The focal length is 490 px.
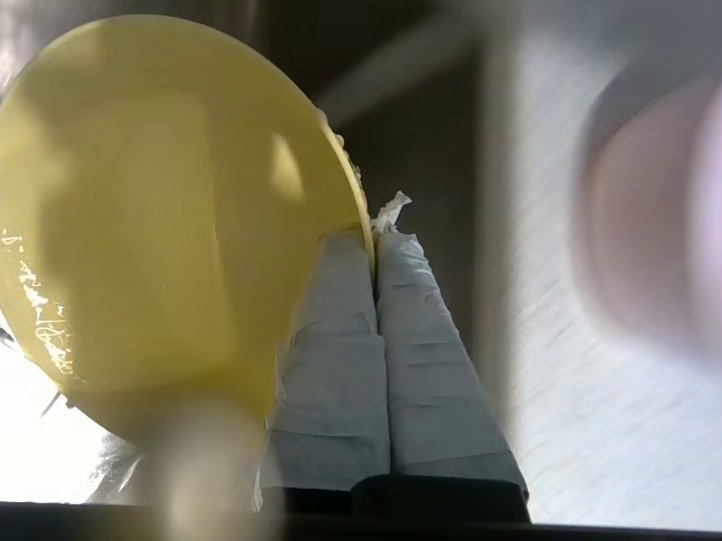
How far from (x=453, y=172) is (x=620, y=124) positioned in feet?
0.235

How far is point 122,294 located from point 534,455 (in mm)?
164

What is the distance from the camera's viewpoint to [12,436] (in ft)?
0.862

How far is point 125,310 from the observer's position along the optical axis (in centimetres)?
17.6

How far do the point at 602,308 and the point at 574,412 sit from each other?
0.138 ft

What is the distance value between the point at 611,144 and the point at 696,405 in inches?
5.09

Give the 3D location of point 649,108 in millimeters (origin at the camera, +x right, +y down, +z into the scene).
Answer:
(119, -67, 210)

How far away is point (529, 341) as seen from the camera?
181mm

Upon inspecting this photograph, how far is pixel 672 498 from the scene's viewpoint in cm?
22.4

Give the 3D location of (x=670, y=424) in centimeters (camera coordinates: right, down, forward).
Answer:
(13.7, 6.8, 22.6)

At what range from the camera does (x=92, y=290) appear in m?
0.172

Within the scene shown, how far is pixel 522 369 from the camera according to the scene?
0.589 feet

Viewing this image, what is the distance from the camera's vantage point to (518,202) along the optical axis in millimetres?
181

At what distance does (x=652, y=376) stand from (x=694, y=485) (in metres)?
0.061

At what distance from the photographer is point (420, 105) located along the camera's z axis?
212mm

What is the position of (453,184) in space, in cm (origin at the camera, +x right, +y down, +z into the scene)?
(3.6, -3.5, 20.0)

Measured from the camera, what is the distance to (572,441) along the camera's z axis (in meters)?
0.192

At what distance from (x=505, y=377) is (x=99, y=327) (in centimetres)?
15.2
